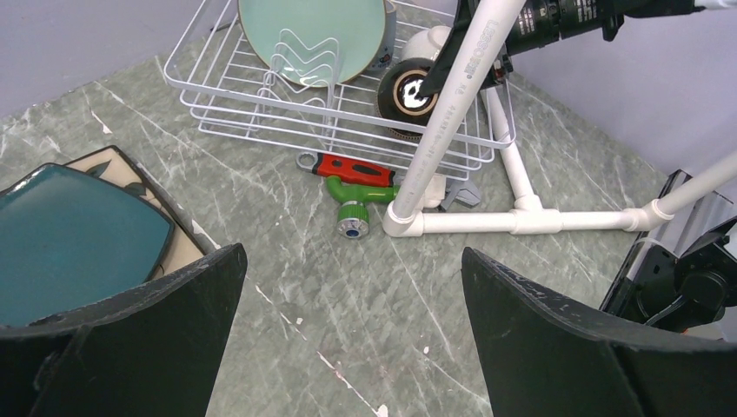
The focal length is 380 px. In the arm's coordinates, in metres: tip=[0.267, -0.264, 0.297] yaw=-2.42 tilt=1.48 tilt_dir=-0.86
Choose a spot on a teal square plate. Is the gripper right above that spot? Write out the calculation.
Teal square plate: pixel (85, 234)
Where the gripper would land: (315, 379)
Error right in the picture ≈ -0.251 m
Error up in the picture ≈ 0.124 m
Picture right, in the arm's axes = (cos(yaw), sin(yaw)) = (cos(-2.42), sin(-2.42)) = (-0.751, -0.661)
Picture up, in the arm's axes = (-sin(yaw), cos(yaw)) = (0.661, -0.751)
Move = error right * picture right + error up * picture up = -0.251 * (-0.751, -0.661) + 0.124 * (0.661, -0.751) = (0.270, 0.073) m
New position = tip + move = (0.267, -0.264) + (0.270, 0.073) = (0.537, -0.191) m
Distance to move = sqrt(0.270^2 + 0.073^2) = 0.280 m
Lined up (within 0.02 m)? 0.280 >= 0.02, so no
